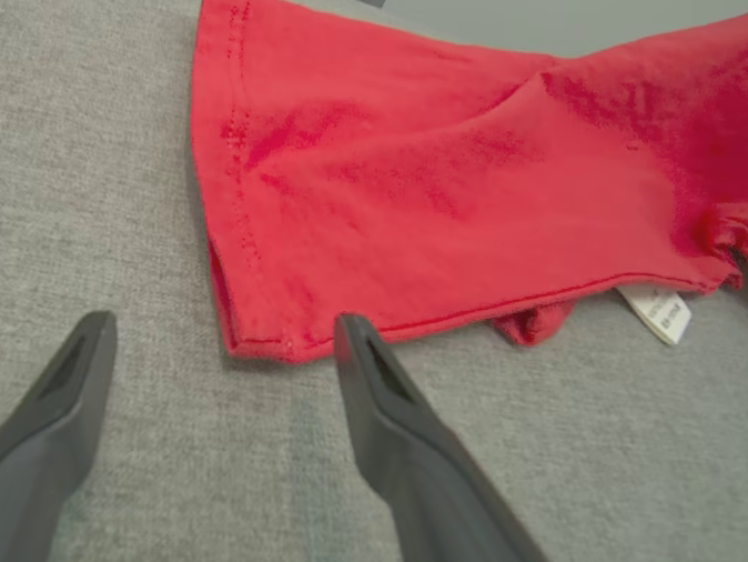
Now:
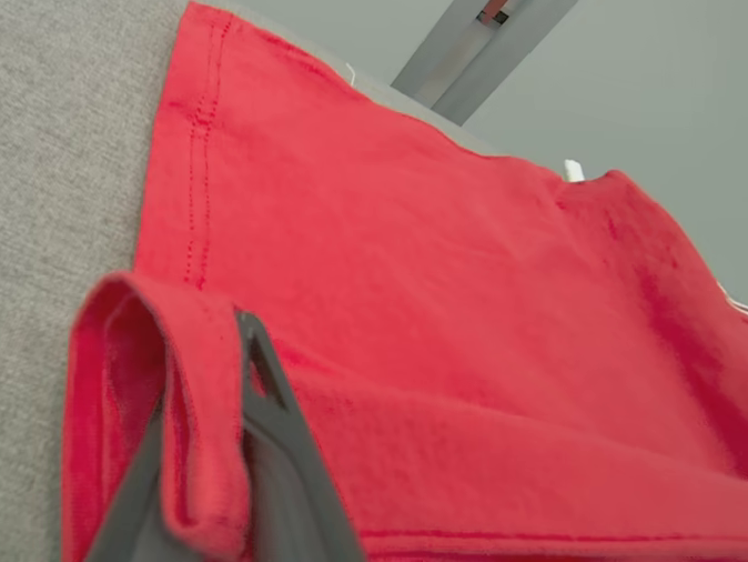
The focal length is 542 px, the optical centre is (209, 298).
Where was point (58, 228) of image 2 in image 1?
out of view
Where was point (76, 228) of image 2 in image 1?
out of view
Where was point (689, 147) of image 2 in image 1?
out of view
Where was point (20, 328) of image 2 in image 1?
out of view
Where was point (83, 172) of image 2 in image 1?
out of view
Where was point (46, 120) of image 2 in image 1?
out of view
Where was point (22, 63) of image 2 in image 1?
out of view
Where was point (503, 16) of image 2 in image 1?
out of view
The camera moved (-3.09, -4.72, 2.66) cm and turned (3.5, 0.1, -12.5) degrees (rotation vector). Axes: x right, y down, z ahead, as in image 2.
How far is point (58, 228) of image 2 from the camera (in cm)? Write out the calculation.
In image 1: out of view, so can't triangulate
Depth by eye: about 12.4 cm
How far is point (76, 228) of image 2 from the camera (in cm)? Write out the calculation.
In image 1: out of view, so can't triangulate
Depth by eye: about 12.6 cm
